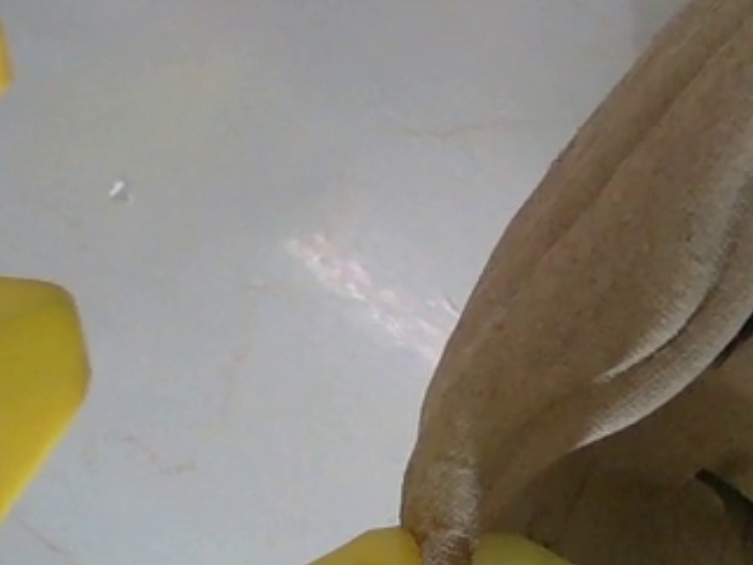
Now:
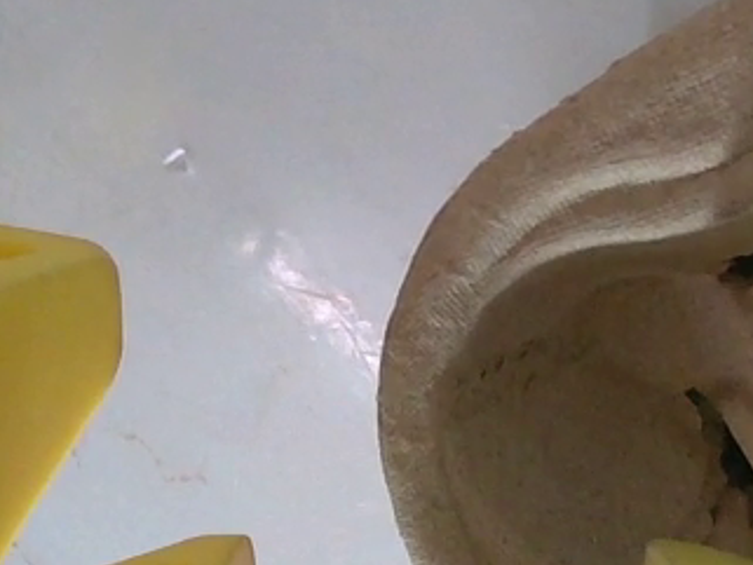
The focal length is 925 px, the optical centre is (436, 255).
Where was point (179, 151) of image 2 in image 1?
[120, 184]
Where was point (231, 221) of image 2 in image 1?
[174, 235]
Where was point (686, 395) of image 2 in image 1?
moved
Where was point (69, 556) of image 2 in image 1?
[102, 552]
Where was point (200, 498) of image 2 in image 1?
[196, 482]
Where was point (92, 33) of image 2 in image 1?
[38, 95]
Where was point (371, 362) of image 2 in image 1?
[309, 338]
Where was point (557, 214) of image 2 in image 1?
moved
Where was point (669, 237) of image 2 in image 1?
moved
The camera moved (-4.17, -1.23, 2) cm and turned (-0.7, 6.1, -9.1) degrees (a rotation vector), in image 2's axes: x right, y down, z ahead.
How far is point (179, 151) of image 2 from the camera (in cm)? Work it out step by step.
Match in image 1: (120, 184)
Lens distortion: small
Without the rotation = (120, 184) rotated by (0.7, -6.1, 9.1) degrees = (22, 110)
Parallax in x = 22 - 179 = -157 px
Pixels from centre = 22 - 436 = -414 px
Depth = (focal length × move right - pixels from centre × move ahead) / parallax = (925 × (-4.17) - (-414) × 2) / (-157) = (-3857.25 - (-828)) / (-157) = -3029.25 / (-157) = 19.3 cm
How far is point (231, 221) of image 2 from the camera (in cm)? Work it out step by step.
Match in image 1: (174, 235)
Lens distortion: small
Without the rotation = (174, 235) rotated by (0.7, -6.1, 9.1) degrees = (72, 172)
Parallax in x = 72 - 231 = -159 px
Pixels from centre = 72 - 436 = -364 px
Depth = (focal length × move right - pixels from centre × move ahead) / parallax = (925 × (-4.17) - (-364) × 2) / (-159) = (-3857.25 - (-728)) / (-159) = -3129.25 / (-159) = 19.7 cm
